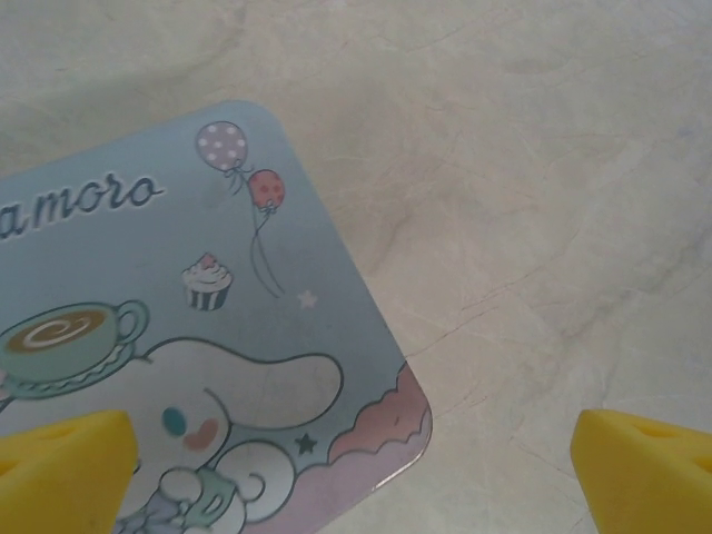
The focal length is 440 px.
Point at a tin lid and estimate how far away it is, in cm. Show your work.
Pixel: (167, 289)
Edge pixels: (22, 430), (348, 254)
Apparent size = √((348 - 22)² + (430 - 254)²) = 370 px
True size ≈ 9.9 cm
Distance = focal length · true size / apparent size = 440 · 9.9 / 370 = 11.8 cm
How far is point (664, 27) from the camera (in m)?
0.303
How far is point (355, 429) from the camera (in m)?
0.128
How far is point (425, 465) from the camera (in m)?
0.204
